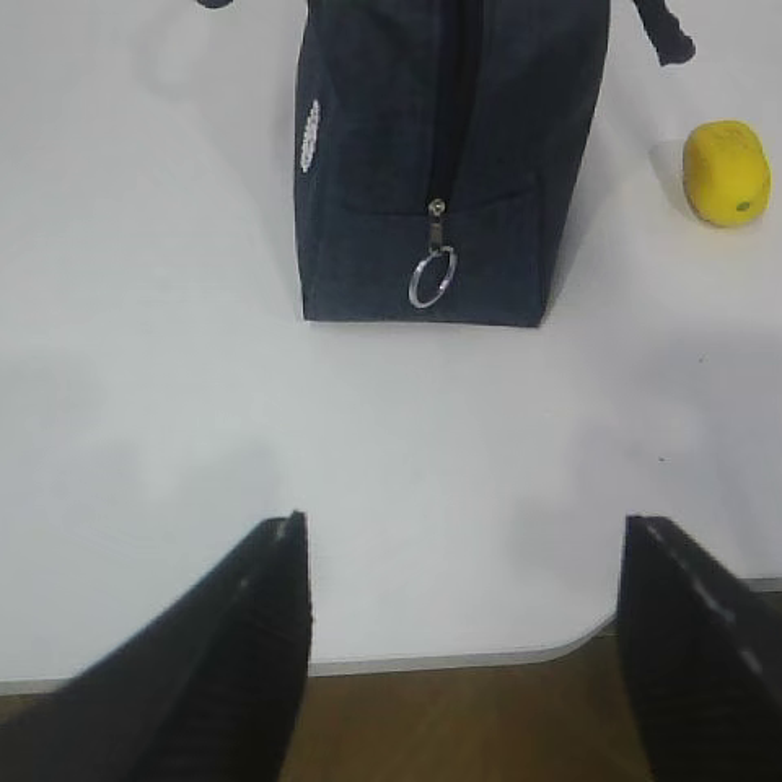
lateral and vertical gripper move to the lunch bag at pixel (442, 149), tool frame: 7 millimeters left; 38 millimeters up.
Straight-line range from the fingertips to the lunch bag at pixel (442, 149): 235 millimeters.
